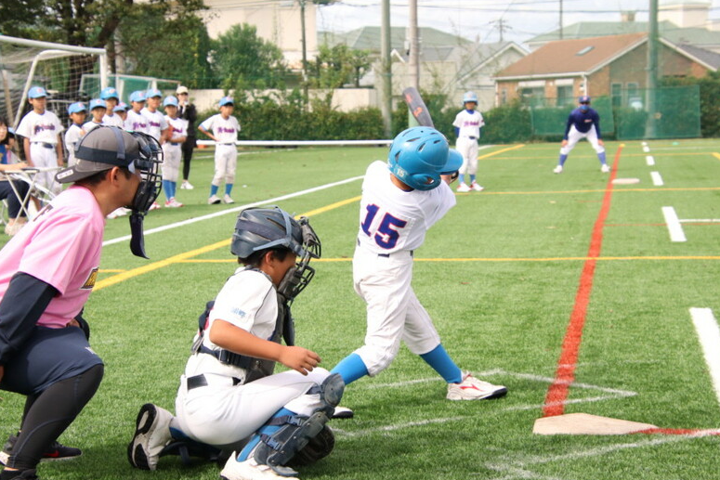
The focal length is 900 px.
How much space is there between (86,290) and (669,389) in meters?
3.26

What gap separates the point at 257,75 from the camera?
48.9 m

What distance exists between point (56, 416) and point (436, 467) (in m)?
1.61

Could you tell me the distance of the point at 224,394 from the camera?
378 cm

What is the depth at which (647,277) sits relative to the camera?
842 cm

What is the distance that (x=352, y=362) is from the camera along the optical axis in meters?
4.69

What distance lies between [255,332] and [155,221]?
33.3ft

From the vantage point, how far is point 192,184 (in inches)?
820

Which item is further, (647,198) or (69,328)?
(647,198)

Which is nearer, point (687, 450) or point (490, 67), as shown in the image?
point (687, 450)

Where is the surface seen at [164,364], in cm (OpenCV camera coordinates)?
(-124, 79, 571)

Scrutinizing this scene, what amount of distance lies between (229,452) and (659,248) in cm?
730

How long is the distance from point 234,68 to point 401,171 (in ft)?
161

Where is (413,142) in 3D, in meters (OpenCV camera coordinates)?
(0.27, -0.50, 4.58)

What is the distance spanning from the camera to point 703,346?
5954mm

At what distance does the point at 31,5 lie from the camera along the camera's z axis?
101 ft

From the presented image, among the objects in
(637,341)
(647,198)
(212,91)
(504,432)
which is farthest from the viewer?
(212,91)

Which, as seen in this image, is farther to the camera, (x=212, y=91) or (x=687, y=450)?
(x=212, y=91)

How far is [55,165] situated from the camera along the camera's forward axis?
14.0 m

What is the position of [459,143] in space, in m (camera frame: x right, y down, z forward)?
(2.02, -1.96, 18.26)

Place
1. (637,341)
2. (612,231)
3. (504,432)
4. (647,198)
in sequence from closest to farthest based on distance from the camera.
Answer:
(504,432), (637,341), (612,231), (647,198)

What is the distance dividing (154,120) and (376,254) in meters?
11.6

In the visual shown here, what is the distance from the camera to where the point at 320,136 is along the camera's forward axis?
131ft
